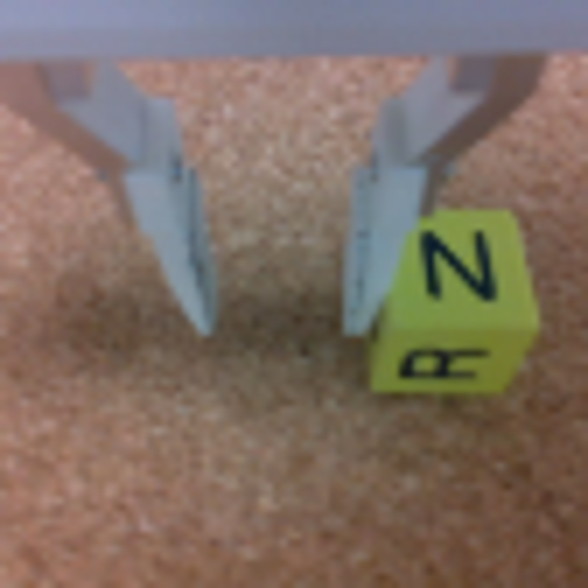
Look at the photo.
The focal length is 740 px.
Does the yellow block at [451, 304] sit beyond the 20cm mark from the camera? no
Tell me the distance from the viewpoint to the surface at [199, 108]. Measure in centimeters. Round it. 25
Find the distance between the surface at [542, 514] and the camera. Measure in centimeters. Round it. 18
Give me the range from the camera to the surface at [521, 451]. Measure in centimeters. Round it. 18
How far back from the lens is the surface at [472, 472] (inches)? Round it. 7
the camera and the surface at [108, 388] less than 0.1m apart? no
